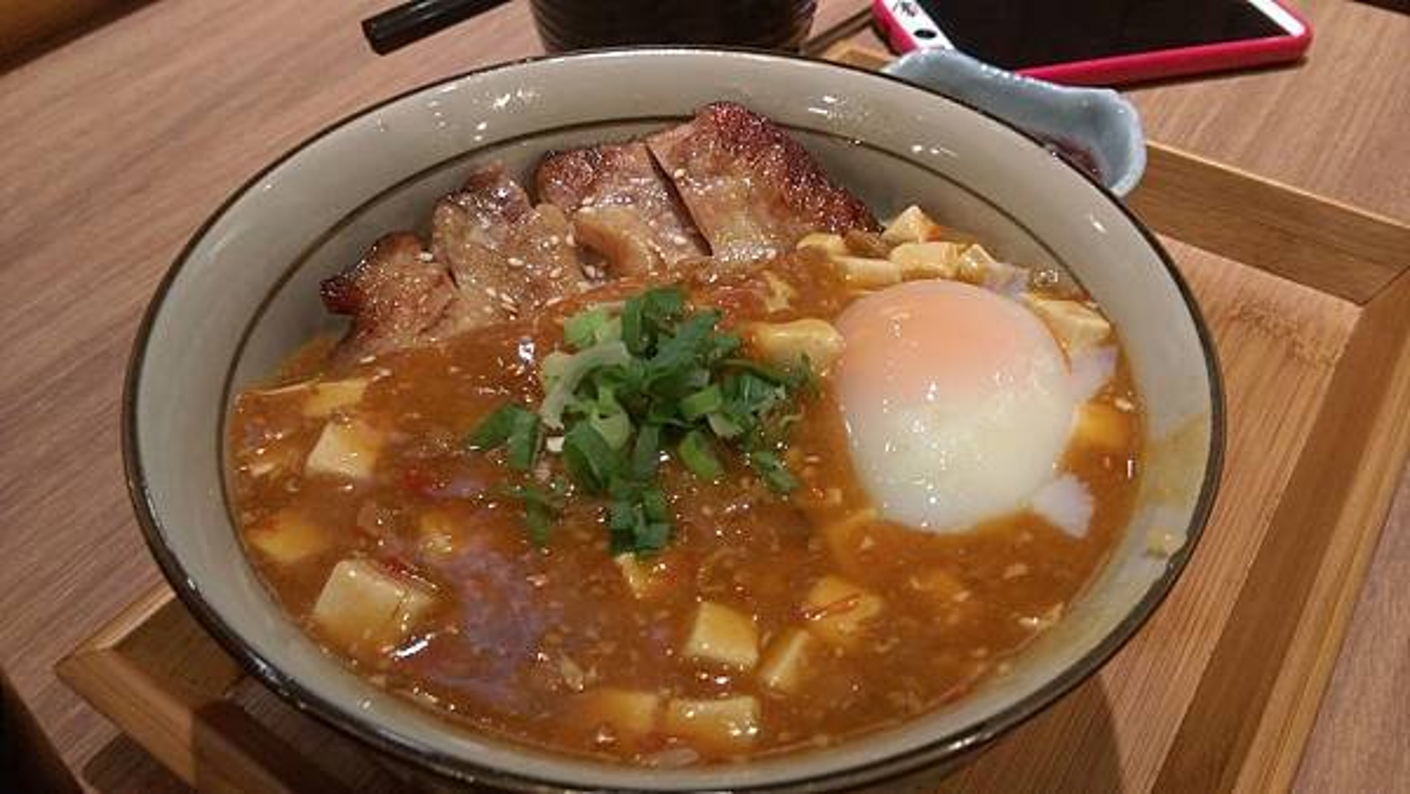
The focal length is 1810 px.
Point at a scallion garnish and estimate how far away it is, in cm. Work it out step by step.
Pixel: (647, 414)
Edge pixels: (471, 447), (809, 369)
Size in pixels = √((809 − 471)² + (447 − 369)²) = 347 px
Actual size ≈ 6.3 cm
Depth = focal length × actual size ÷ size in pixels = 1810 × 6.3 ÷ 347 = 32.9 cm
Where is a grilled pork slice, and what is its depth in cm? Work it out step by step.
Pixel: (750, 184)
Edge pixels: (654, 135), (877, 229)
Size in pixels = √((877 − 654)² + (229 − 135)²) = 242 px
Actual size ≈ 5.1 cm
Depth = focal length × actual size ÷ size in pixels = 1810 × 5.1 ÷ 242 = 38.1 cm
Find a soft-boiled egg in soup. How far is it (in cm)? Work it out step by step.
Pixel: (952, 402)
Edge pixels: (896, 285), (1004, 513)
Size in pixels = √((1004 − 896)² + (513 − 285)²) = 252 px
Actual size ≈ 4.8 cm
Depth = focal length × actual size ÷ size in pixels = 1810 × 4.8 ÷ 252 = 34.5 cm
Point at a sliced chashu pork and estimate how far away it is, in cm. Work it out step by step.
Pixel: (457, 271)
Edge pixels: (334, 351), (567, 221)
Size in pixels = √((567 − 334)² + (351 − 221)²) = 267 px
Actual size ≈ 5.4 cm
Depth = focal length × actual size ÷ size in pixels = 1810 × 5.4 ÷ 267 = 36.6 cm
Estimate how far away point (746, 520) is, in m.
0.321
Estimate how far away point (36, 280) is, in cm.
42.6
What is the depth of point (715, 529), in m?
0.319
